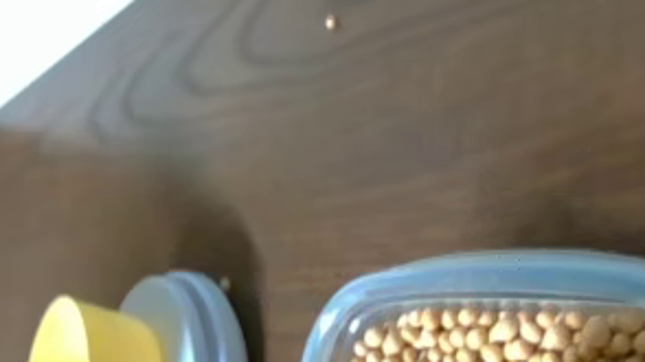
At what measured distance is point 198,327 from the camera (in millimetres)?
408

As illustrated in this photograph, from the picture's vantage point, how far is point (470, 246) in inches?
11.51

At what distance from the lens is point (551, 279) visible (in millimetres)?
177

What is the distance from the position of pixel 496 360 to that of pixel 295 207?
0.218 meters

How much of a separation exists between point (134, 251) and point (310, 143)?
242 millimetres

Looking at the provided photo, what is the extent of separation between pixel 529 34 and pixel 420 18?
2.90 inches

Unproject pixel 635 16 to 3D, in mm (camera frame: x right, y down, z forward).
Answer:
(113, -60, 248)

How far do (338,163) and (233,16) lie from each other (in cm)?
18.7

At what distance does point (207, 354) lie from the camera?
15.77 inches

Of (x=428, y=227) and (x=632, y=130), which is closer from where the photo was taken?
(x=632, y=130)

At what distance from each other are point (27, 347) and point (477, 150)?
24.96 inches

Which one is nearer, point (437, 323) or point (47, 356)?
point (437, 323)

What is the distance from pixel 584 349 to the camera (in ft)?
0.598

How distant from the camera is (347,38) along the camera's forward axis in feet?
1.308

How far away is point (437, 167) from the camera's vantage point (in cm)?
31.9

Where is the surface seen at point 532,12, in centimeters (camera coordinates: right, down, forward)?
(8.7, -7.0, 29.0)

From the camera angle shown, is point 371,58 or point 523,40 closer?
point 523,40

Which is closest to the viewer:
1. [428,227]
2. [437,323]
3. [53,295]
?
[437,323]

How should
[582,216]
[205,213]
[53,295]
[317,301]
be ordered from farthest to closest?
[53,295], [205,213], [317,301], [582,216]

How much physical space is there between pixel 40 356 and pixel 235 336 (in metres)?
0.136

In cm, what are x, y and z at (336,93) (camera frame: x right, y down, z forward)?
(1.0, -4.7, 39.7)

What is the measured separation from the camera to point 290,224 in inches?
16.12

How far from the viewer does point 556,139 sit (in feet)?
0.873
